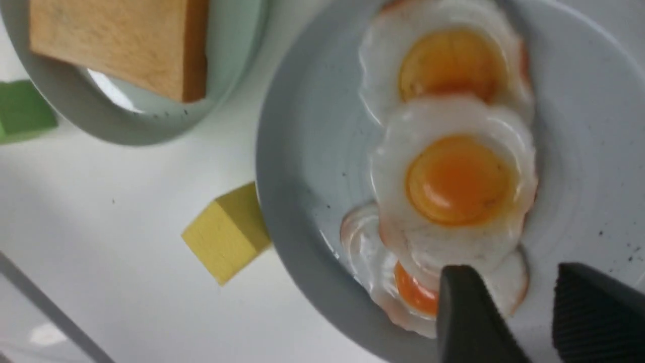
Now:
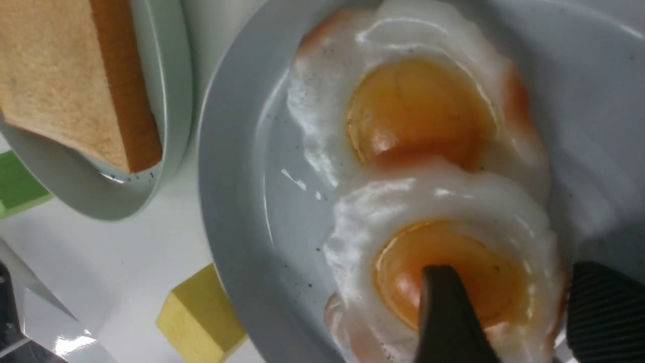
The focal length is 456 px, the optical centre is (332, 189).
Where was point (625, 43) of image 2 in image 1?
[588, 33]
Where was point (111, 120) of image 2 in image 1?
[174, 54]
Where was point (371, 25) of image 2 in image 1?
[439, 2]
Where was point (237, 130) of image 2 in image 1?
[300, 72]
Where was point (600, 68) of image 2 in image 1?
[572, 47]
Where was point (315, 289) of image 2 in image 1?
[332, 209]
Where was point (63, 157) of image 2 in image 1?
[82, 91]
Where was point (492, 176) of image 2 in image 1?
[502, 108]
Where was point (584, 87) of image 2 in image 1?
[562, 58]
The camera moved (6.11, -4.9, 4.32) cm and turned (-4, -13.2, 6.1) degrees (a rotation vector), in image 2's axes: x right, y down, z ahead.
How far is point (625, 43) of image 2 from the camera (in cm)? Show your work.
Same point in image 1: (588, 33)
Lens distortion: small
Corrected for the turn = (588, 33) rotated by (4, 13.2, -6.1) degrees = (736, -75)
Shift in y = -75 - 43 = -118 px
Pixels from centre = -75 - 189 = -264 px
Depth = (focal length · move down - pixels from centre · move ahead) / shift = (456 · (-4.9) - (-264) · 4.32) / (-118) = (-2234.4 - (-1140.48)) / (-118) = -1093.92 / (-118) = 9.3 cm
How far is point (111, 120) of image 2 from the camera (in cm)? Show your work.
Same point in image 1: (174, 54)
Lens distortion: small
Corrected for the turn = (174, 54) rotated by (4, 13.2, -6.1) degrees = (268, 39)
Shift in x = 268 - 111 = 157 px
Pixels from centre = 268 - 332 = -64 px
Depth = (focal length · move right - pixels from centre · move ahead) / shift = (456 · 6.11 - (-64) · 4.32) / 157 = (2786.16 - (-276.48)) / 157 = 3062.64 / 157 = 19.5 cm
